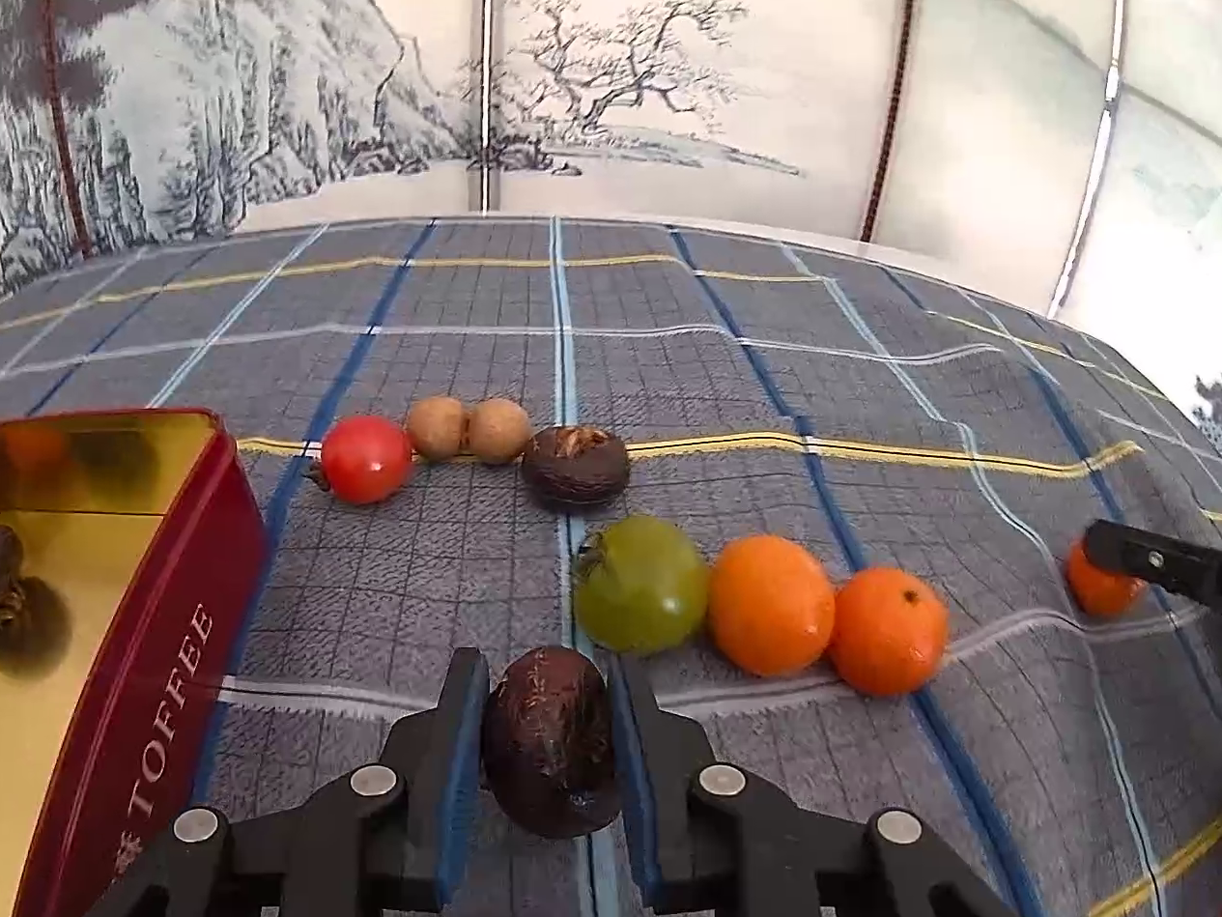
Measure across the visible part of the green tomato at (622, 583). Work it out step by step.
True span ≈ 3.5 cm
Edges: (576, 579), (707, 592)
Span in the image = √((707 − 576)² + (592 − 579)²) = 132 px
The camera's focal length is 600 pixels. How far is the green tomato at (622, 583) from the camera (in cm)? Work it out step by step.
Distance = focal length × true span / span in the image = 600 × 3.5 / 132 = 15.9 cm
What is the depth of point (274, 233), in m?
0.464
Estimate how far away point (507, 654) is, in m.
0.165
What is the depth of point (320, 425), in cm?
24.0
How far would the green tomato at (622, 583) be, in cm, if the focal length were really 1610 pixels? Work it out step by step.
Distance = focal length × true span / span in the image = 1610 × 3.5 / 132 = 42.7 cm
